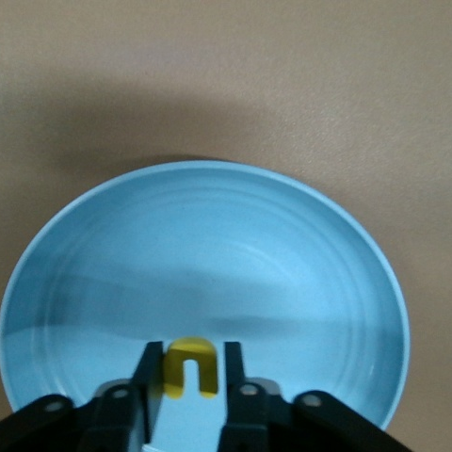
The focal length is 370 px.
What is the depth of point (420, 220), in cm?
18.5
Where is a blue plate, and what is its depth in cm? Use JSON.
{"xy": [220, 251], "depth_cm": 18.2}
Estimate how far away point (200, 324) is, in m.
0.191
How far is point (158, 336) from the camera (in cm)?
19.3
